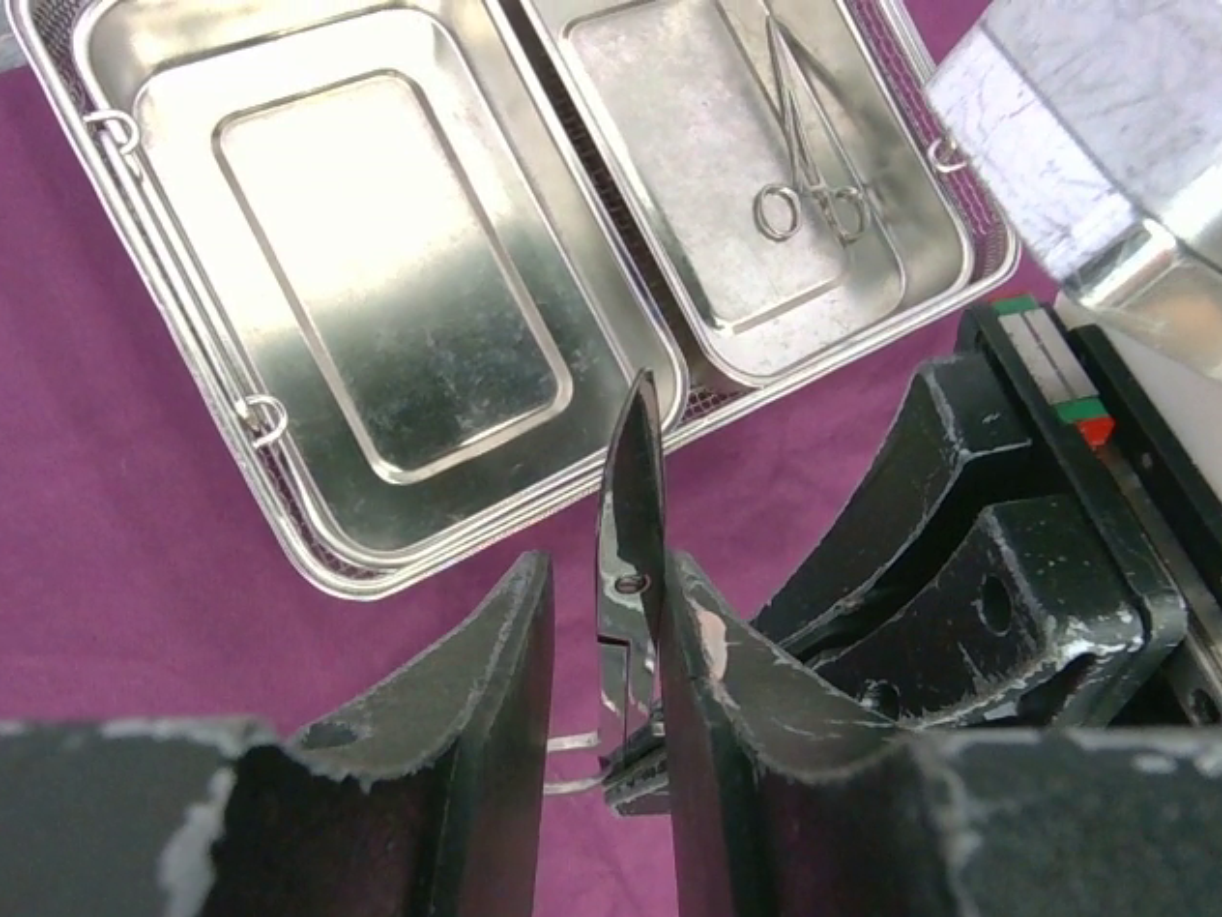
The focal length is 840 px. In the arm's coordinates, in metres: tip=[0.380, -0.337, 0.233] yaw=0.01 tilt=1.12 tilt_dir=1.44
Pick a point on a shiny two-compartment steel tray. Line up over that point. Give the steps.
Shiny two-compartment steel tray: pixel (383, 271)
Where the gripper would land: (468, 619)
Offset right in the image ≈ -0.042 m
Offset up in the image ≈ 0.145 m
Image right, in the arm's axes = (cos(yaw), sin(yaw)) = (cos(0.01), sin(0.01)) = (1.000, 0.010)
Image up, in the arm's axes = (-sin(yaw), cos(yaw)) = (-0.010, 1.000)
Move = offset right × image right + offset up × image up = -0.042 × (1.000, 0.010) + 0.145 × (-0.010, 1.000) = (-0.043, 0.145) m
New position = tip + move = (0.380, -0.337) + (-0.043, 0.145) = (0.337, -0.192) m
Length of the move = √((-0.043)² + 0.145²) = 0.151 m
Already lined up (within 0.02 m)? 0.151 ≥ 0.02, so no
